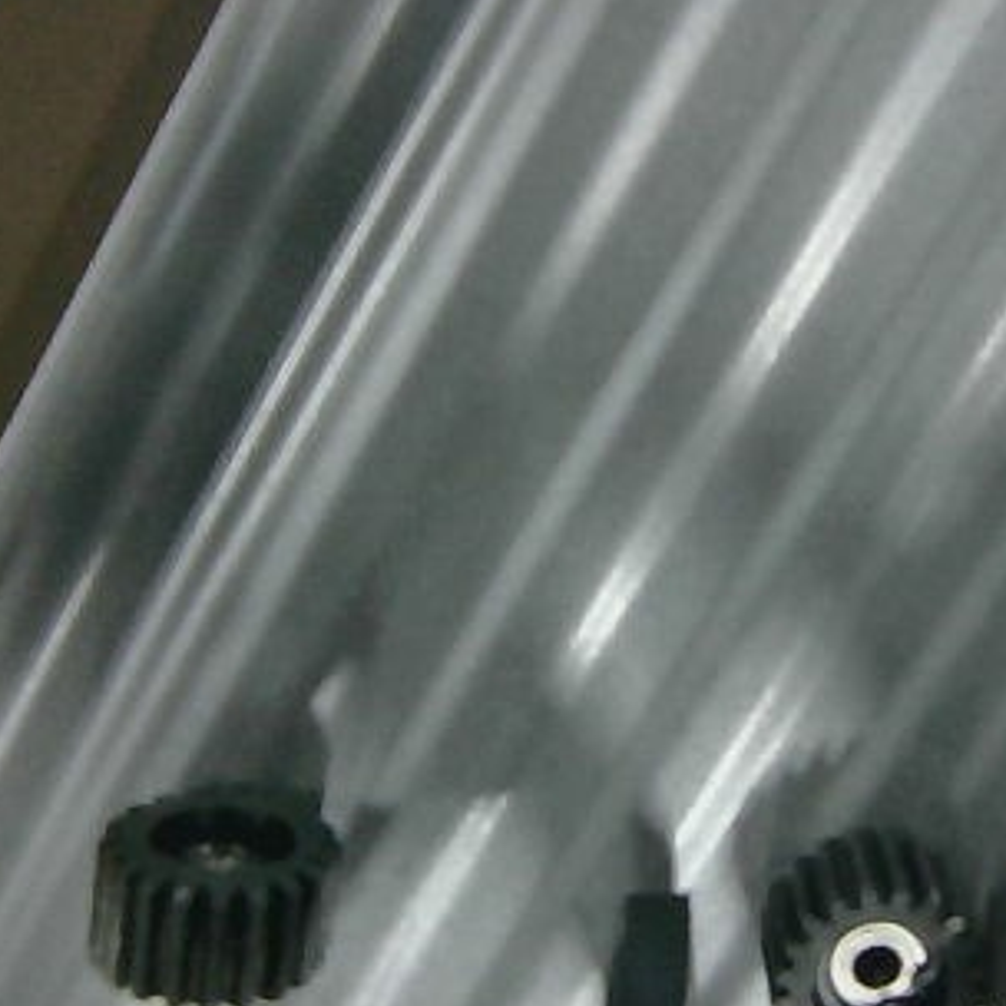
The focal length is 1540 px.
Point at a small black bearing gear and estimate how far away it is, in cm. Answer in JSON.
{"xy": [206, 875], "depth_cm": 13.7}
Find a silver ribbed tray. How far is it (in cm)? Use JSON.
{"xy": [977, 239], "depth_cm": 14.5}
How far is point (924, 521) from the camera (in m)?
0.150
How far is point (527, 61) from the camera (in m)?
0.141
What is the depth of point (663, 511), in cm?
14.9
